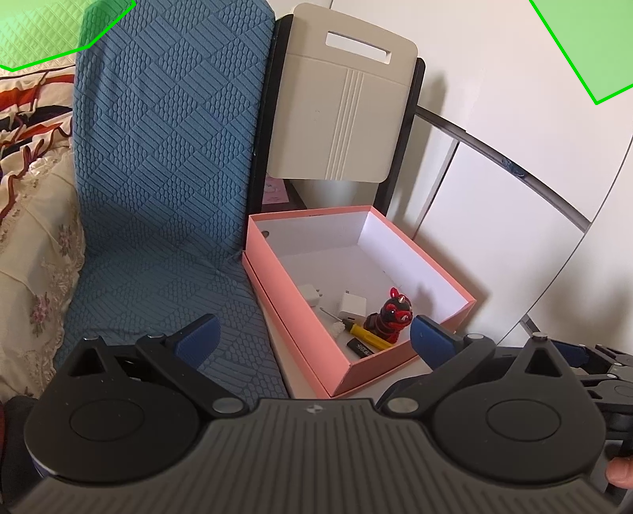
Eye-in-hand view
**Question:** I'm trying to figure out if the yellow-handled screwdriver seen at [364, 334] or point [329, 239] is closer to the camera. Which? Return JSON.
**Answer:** {"result": "yellow-handled screwdriver seen at [364, 334]"}

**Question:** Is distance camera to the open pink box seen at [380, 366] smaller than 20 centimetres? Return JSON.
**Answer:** {"result": false}

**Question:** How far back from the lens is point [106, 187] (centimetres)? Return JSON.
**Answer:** {"result_cm": 46.2}

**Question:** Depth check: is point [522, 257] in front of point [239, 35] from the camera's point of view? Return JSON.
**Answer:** {"result": false}

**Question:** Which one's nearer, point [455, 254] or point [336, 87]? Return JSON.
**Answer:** {"result": "point [336, 87]"}

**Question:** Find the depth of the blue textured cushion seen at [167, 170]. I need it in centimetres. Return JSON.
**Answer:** {"result_cm": 49.2}

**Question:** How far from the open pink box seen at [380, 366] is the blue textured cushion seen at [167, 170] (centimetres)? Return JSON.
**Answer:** {"result_cm": 49.7}

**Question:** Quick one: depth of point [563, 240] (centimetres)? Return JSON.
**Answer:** {"result_cm": 40.2}

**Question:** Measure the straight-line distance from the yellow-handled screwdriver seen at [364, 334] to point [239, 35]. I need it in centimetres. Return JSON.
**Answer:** {"result_cm": 56.9}

